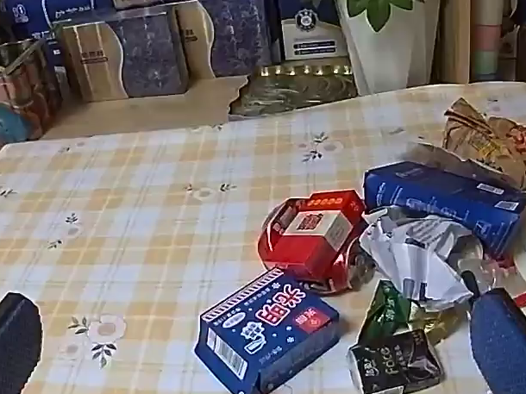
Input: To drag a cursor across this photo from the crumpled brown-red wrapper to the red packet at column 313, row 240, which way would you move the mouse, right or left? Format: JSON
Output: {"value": "left"}
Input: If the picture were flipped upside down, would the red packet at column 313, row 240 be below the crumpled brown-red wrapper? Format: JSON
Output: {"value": "no"}
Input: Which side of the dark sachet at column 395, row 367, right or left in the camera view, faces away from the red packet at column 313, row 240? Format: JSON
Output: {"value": "right"}
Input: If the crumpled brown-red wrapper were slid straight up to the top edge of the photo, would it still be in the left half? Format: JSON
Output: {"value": "no"}
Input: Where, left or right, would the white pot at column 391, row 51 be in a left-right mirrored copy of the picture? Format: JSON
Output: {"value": "left"}
